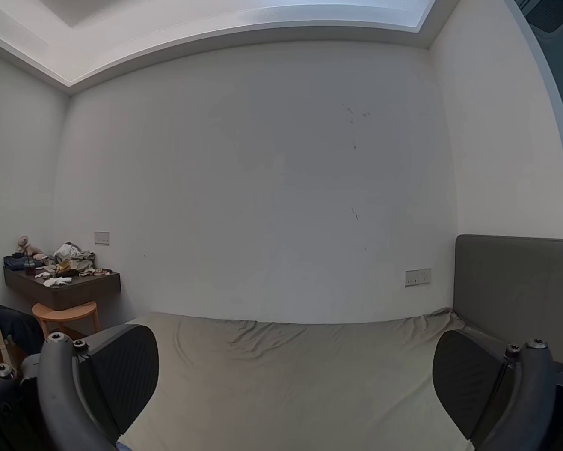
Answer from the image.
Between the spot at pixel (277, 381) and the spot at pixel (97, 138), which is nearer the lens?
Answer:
The spot at pixel (277, 381), I think.
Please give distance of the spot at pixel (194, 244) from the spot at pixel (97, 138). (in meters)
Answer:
Approximately 1.27m.
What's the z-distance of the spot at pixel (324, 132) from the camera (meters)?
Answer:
About 1.35m from the camera.
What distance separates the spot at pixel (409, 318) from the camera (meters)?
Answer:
It's roughly 1.28m from the lens.
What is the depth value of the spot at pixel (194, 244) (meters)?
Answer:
1.44m or so.
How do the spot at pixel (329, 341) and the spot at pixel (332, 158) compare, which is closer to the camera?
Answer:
Pretty sure it's the spot at pixel (329, 341).
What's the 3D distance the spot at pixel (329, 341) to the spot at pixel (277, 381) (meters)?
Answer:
Estimated: 0.40m.
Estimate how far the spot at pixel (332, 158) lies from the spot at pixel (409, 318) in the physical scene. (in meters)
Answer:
The distance is about 1.07m.
